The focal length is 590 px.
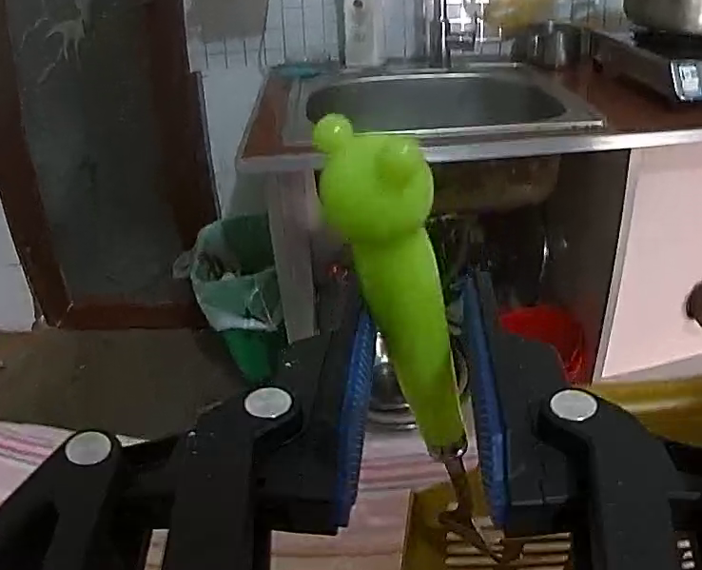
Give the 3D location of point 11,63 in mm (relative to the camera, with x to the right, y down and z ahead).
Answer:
(-897, -509, 1261)

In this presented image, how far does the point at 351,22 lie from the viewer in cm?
118.5

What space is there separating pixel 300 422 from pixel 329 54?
1.31m

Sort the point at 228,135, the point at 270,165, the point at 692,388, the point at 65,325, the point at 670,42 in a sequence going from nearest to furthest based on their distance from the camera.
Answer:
1. the point at 692,388
2. the point at 270,165
3. the point at 670,42
4. the point at 228,135
5. the point at 65,325

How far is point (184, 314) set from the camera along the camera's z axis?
1.67 meters

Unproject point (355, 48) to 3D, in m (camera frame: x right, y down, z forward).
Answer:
(0.004, -0.516, 1.215)

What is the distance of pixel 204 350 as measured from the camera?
5.299ft

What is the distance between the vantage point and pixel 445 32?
1.19 m

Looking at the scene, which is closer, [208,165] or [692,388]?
[692,388]

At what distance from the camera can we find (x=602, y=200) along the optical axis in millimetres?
960

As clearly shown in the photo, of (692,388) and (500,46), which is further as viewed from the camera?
(500,46)

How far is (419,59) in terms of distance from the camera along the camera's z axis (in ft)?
4.08

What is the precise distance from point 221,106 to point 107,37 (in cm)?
33.9

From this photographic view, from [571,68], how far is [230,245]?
88.0cm

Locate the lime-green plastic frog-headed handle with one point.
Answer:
(396,267)

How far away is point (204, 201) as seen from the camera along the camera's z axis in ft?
4.86

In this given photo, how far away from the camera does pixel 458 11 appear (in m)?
1.18

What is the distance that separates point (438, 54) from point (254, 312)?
68.5 cm
